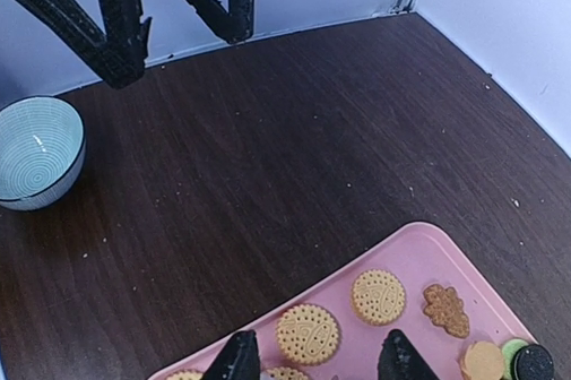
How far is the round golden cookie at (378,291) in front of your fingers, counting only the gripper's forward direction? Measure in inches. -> Roughly 6.3 inches ahead of the tips.
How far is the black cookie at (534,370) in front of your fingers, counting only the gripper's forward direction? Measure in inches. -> Roughly 3.6 inches ahead of the tips.
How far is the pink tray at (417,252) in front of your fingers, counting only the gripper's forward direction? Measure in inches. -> Roughly 8.1 inches ahead of the tips.
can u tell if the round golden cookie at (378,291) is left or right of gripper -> Should be right.
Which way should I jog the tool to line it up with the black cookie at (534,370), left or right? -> I'm going with right.
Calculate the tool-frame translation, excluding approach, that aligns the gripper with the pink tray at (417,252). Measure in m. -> It's 0.095 metres right and 0.142 metres down in the gripper's frame.
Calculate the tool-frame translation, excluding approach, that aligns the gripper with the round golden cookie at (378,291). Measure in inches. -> You'd move 2.0 inches right and 5.6 inches down.
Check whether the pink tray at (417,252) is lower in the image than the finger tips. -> No.
